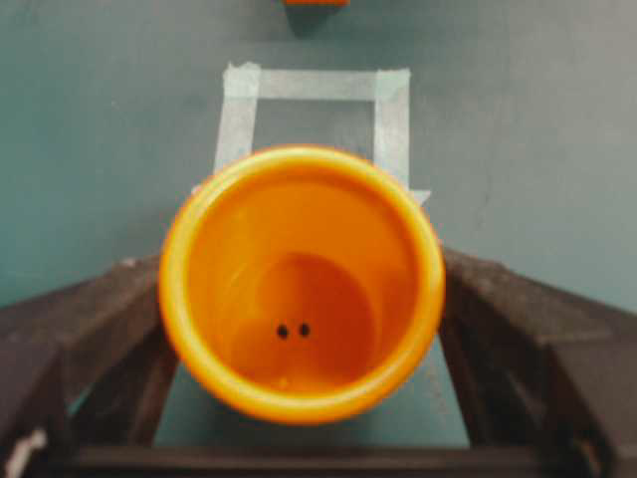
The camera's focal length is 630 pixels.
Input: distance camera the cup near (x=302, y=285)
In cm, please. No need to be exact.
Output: 16
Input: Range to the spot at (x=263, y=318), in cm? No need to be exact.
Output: 15
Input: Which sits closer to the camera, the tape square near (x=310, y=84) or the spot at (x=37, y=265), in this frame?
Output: spot at (x=37, y=265)
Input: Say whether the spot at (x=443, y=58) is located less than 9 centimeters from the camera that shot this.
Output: no
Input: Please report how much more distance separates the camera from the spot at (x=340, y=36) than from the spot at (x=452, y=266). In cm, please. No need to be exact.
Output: 9
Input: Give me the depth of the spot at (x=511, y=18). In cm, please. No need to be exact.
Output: 22
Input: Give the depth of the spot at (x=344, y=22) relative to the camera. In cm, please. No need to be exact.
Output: 22
